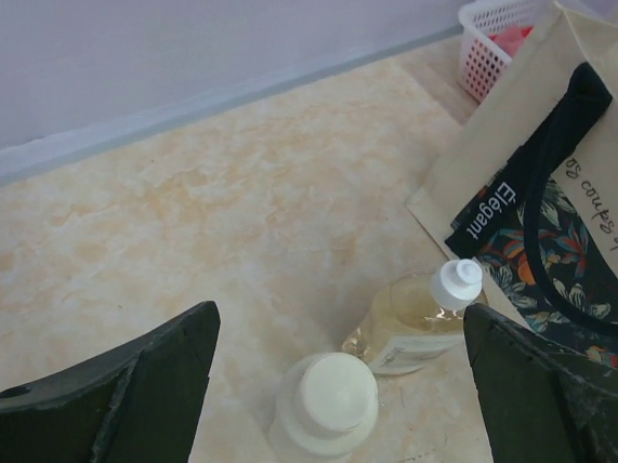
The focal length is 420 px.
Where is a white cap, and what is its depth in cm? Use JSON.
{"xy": [457, 281], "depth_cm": 27.3}
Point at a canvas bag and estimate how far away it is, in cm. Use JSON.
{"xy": [594, 265], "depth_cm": 37.4}
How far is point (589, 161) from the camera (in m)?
0.344
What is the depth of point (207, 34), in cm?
49.5
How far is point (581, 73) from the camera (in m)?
0.308
